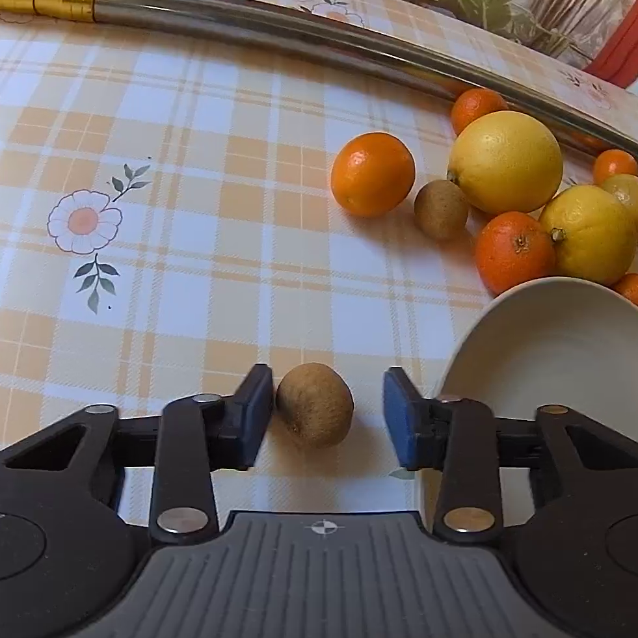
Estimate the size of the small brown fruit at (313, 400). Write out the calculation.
Real size ≈ 2.9 cm
Edge pixels: (292, 368), (341, 441)
Size in the image = sqrt((341 - 292)^2 + (441 - 368)^2) = 88 px
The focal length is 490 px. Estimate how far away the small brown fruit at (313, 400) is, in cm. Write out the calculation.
Depth = focal length * real size / size in the image = 490 * 2.9 / 88 = 16.1 cm
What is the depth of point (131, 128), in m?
0.211
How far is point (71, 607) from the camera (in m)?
0.039
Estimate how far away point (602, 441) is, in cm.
7.8
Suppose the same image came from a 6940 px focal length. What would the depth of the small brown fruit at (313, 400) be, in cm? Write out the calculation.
Depth = focal length * real size / size in the image = 6940 * 2.9 / 88 = 228.7 cm
